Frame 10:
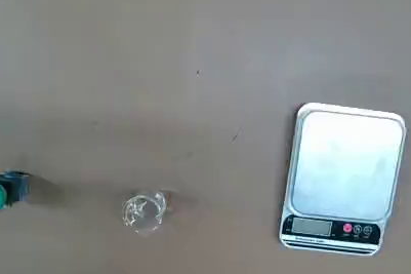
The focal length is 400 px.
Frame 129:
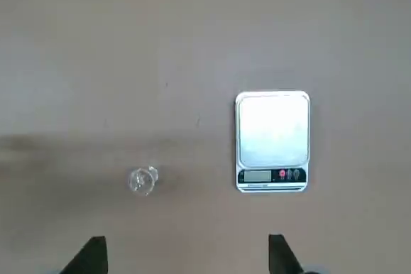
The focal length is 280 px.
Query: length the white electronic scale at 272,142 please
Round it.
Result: 20 cm
